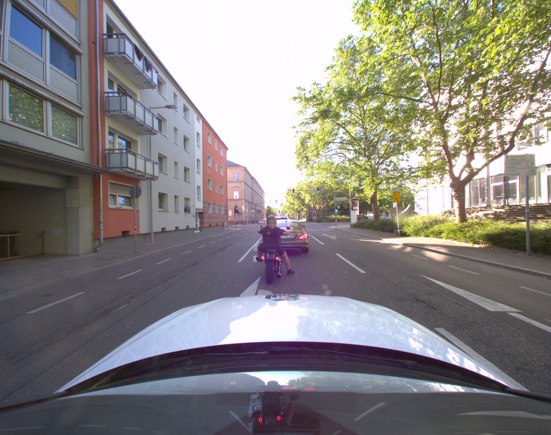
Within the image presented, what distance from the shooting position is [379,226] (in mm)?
18616

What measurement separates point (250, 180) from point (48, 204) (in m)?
49.7

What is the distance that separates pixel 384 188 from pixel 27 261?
25.1 meters

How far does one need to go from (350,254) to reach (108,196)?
11.7 metres

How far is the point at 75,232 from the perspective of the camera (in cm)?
889

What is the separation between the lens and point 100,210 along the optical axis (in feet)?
31.1

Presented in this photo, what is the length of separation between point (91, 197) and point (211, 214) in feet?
49.9

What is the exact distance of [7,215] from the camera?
9.09m

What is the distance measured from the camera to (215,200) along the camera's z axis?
26.3 m

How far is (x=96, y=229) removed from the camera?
31.2 ft

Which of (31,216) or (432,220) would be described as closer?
(31,216)

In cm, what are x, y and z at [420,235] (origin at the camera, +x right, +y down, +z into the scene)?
(897, 120, 1314)

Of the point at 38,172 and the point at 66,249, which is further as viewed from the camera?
the point at 66,249

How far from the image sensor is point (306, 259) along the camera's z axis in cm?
754

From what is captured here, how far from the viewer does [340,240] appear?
1318 centimetres

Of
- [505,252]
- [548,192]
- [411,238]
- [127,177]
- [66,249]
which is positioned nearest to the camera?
[505,252]

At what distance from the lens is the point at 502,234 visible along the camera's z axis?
332 inches

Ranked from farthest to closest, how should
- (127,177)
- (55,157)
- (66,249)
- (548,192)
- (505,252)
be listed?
(548,192)
(127,177)
(66,249)
(505,252)
(55,157)

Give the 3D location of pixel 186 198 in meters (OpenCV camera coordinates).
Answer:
(-8.55, -1.61, 19.04)

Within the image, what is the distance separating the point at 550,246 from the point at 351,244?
267 inches

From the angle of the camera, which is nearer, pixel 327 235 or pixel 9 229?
pixel 9 229

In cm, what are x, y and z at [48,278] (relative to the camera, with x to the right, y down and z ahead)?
(-657, 176, 586)

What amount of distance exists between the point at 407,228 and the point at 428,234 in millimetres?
1709
